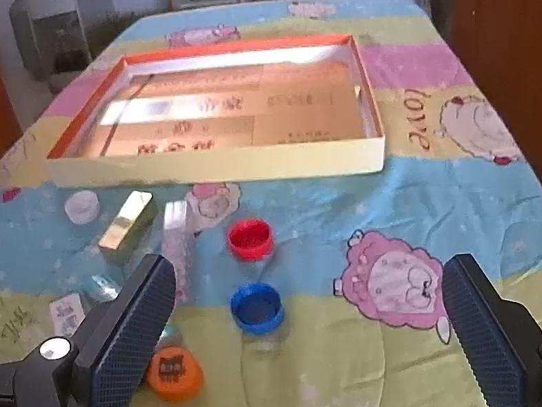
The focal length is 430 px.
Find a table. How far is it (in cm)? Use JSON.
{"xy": [481, 191], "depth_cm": 31.8}
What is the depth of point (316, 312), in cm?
24.0
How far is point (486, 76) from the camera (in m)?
1.005
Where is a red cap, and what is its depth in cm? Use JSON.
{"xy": [251, 238], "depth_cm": 28.9}
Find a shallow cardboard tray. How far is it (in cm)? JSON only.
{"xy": [217, 168], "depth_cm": 33.6}
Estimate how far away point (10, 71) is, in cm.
241.9
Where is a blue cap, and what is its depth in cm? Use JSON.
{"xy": [257, 307], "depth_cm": 24.2}
